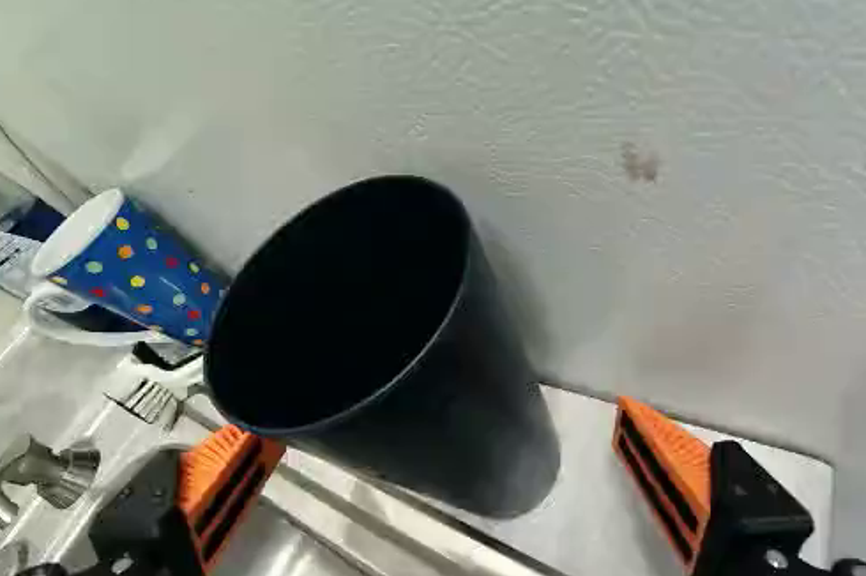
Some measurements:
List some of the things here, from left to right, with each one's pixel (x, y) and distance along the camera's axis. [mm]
- blue polka dot mug: [112, 251]; 313 mm
- black plastic cup: [372, 333]; 183 mm

